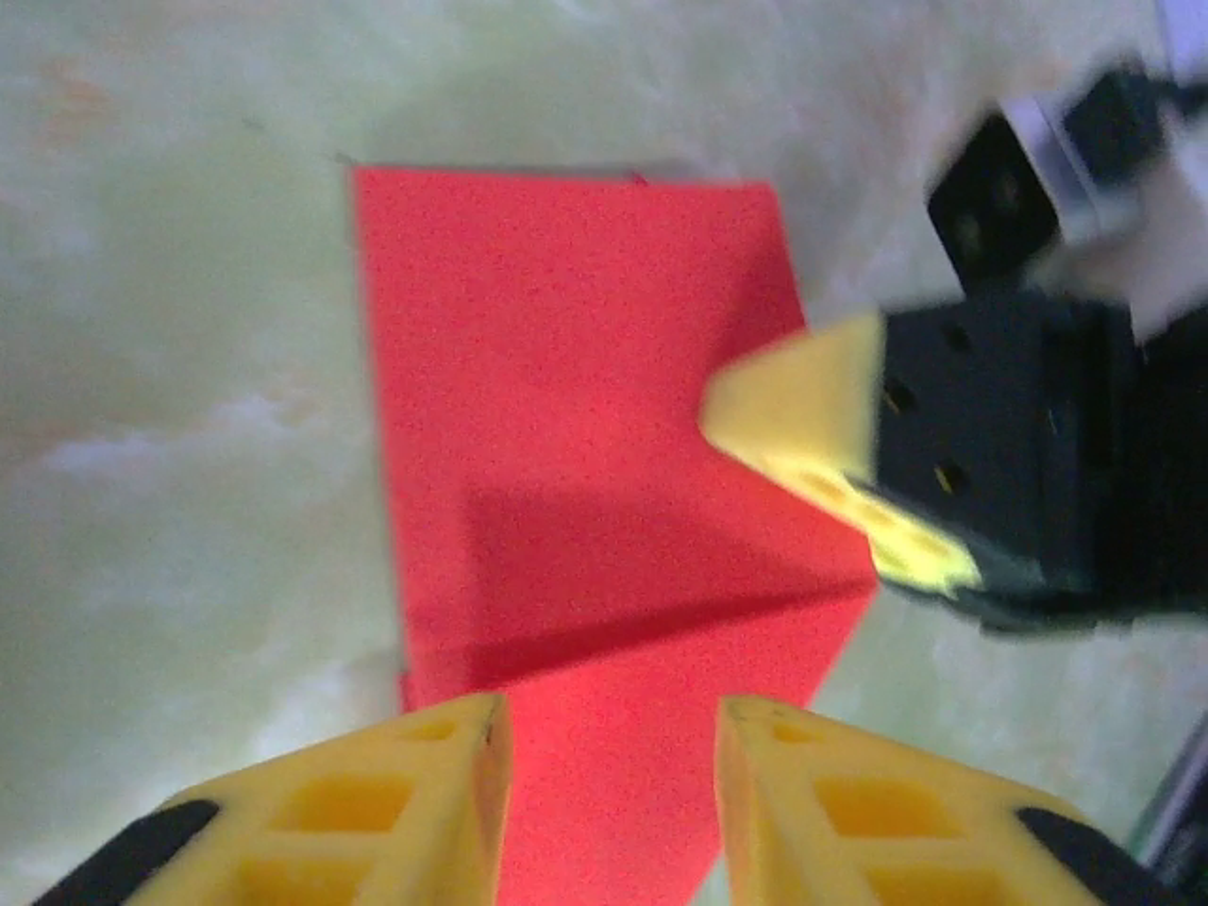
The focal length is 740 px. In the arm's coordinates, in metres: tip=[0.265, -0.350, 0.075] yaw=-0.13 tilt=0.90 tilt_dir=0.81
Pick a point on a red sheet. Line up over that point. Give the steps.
Red sheet: at (601, 570)
Spot straight below the gripper: (432, 648)
Offset right in the image ≈ 0.032 m
Offset up in the image ≈ 0.015 m
Image right, in the arm's axes = (cos(yaw), sin(yaw)) = (cos(-0.13), sin(-0.13)) = (0.992, -0.130)
Image up, in the arm's axes = (-sin(yaw), cos(yaw)) = (0.130, 0.992)
Move = offset right × image right + offset up × image up = 0.032 × (0.992, -0.130) + 0.015 × (0.130, 0.992) = (0.034, 0.011) m
Goal = tip + move = (0.265, -0.350) + (0.034, 0.011) = (0.299, -0.339) m
Distance to move = √(0.034² + 0.011²) = 0.036 m
Lined up before moving (within 0.02 m)? 0.036 ≥ 0.02, so no
